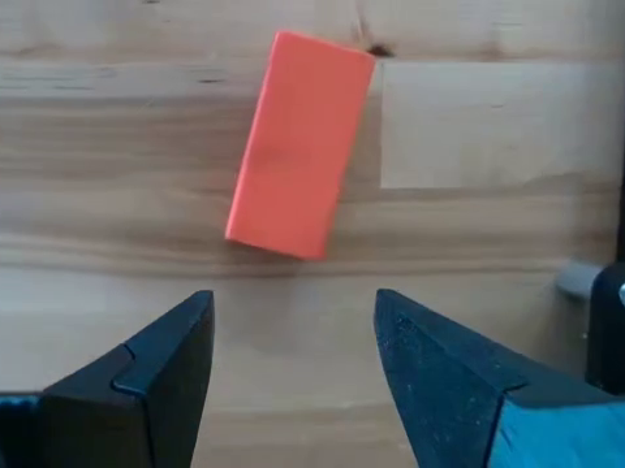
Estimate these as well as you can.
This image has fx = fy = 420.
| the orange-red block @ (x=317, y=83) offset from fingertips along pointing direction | 3 centimeters |
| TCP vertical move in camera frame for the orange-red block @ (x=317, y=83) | Up |
